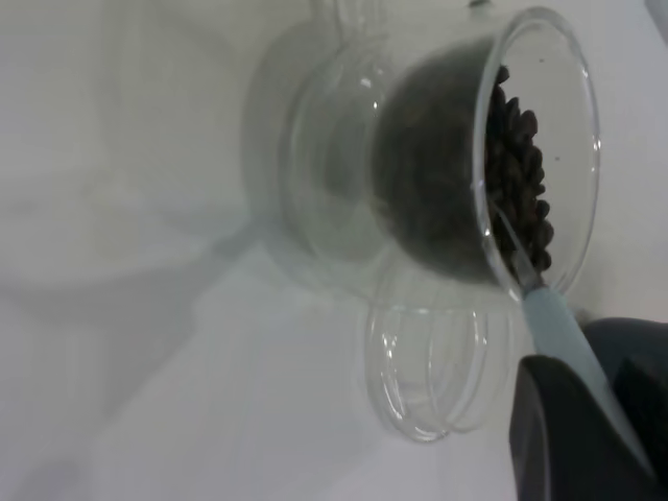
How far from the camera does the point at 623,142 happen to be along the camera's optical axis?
0.501 meters

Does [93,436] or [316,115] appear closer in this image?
[93,436]

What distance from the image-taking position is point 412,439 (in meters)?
0.296

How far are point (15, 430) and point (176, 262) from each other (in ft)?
0.204

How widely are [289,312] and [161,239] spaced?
0.060 metres

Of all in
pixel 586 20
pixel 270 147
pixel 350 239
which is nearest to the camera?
pixel 270 147

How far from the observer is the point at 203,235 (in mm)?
201

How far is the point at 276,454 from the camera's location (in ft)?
0.755

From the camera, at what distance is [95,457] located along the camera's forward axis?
17.7 cm

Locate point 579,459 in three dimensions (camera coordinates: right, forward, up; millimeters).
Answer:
(34, 93, -29)

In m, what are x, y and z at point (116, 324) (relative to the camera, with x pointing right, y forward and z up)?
(-0.063, 0.180, -0.019)

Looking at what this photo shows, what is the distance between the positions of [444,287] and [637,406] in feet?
0.674

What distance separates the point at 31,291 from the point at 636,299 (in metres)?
0.500

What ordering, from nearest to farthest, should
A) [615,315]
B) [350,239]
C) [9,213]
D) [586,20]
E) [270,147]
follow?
1. [9,213]
2. [270,147]
3. [350,239]
4. [586,20]
5. [615,315]

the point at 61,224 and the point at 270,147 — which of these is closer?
the point at 61,224

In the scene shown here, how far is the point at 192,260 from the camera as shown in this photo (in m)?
0.199

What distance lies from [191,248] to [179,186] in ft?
0.064

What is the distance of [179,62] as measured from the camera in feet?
0.631

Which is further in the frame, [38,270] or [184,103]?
[184,103]

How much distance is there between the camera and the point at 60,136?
0.545 ft

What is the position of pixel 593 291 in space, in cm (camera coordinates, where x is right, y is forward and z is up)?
(18.1, 46.3, -2.4)

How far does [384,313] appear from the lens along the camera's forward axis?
10.82 inches

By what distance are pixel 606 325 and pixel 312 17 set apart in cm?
29.3
